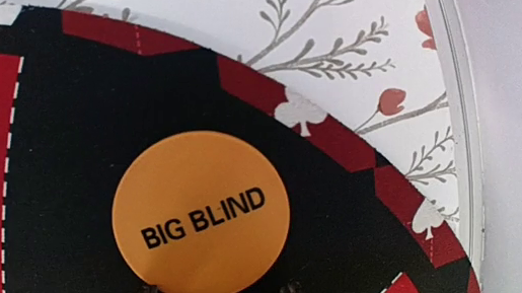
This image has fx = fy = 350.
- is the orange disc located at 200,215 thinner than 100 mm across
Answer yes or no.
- Yes
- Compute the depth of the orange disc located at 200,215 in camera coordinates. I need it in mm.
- Approximately 91 mm
